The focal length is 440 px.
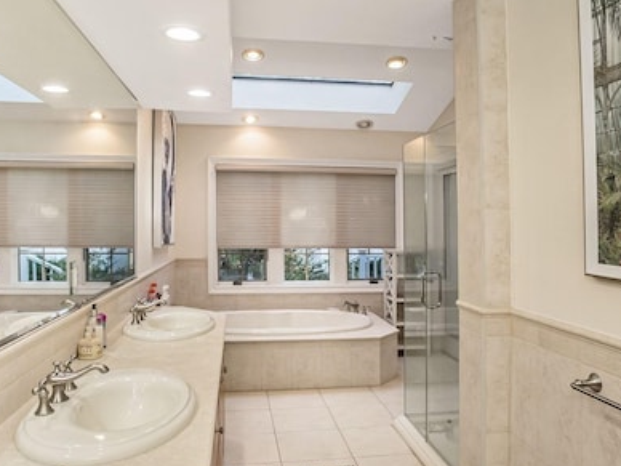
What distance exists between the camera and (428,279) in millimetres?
2928

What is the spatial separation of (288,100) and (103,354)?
295cm

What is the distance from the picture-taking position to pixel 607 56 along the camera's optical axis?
138 cm

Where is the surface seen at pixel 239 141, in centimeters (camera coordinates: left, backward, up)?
(74, -459, 94)

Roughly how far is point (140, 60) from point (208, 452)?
190 cm

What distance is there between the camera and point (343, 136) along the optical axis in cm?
471

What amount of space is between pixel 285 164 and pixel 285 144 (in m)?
0.21

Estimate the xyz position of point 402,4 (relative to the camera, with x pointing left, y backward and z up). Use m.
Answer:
(-0.43, -2.10, 1.08)

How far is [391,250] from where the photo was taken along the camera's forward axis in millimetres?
4792

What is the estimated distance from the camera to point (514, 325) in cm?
186

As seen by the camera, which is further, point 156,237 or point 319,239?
point 319,239

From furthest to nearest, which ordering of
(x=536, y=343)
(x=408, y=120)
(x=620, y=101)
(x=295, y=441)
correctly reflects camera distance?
(x=408, y=120) → (x=295, y=441) → (x=536, y=343) → (x=620, y=101)

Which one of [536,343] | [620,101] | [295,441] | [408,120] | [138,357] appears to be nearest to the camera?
[620,101]

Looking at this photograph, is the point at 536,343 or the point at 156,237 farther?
the point at 156,237

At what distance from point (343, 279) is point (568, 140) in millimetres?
3465

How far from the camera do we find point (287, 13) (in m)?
2.18

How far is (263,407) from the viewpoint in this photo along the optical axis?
3520mm

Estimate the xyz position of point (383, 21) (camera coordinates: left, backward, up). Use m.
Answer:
(-0.37, -2.26, 1.07)

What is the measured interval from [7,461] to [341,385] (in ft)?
10.2

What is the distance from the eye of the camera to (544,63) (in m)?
1.67

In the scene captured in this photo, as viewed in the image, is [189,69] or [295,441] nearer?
[189,69]

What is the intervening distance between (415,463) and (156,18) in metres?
2.75

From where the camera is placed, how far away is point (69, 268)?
6.25ft
